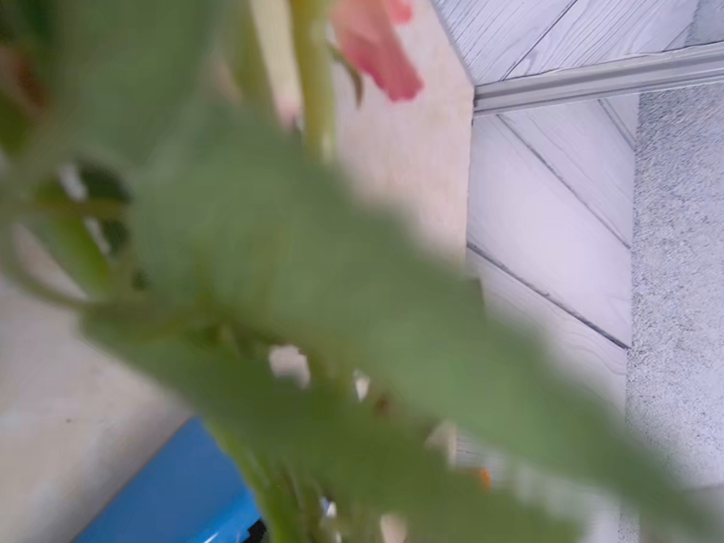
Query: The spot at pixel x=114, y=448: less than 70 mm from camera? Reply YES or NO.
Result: NO.
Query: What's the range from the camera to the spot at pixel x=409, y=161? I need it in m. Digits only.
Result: 0.377
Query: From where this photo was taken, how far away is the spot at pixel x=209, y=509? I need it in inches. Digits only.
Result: 6.2
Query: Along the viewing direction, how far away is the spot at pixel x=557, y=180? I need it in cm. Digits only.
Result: 55.4
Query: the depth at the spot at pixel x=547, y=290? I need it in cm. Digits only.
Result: 55.4
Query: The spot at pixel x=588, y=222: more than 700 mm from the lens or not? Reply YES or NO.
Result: NO.
